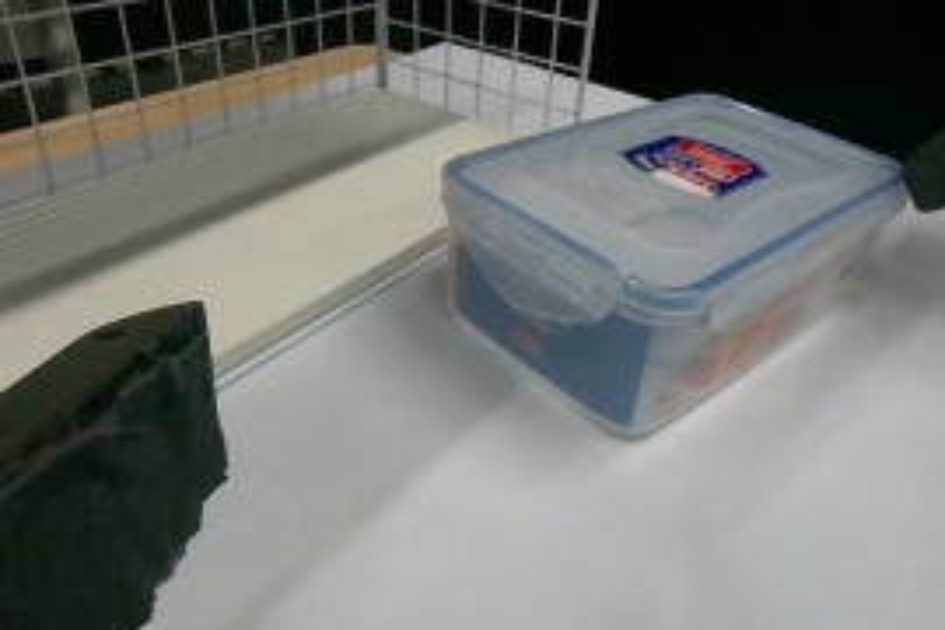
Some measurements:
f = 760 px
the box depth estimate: 25.9 centimeters.
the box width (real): 19.8 centimeters.
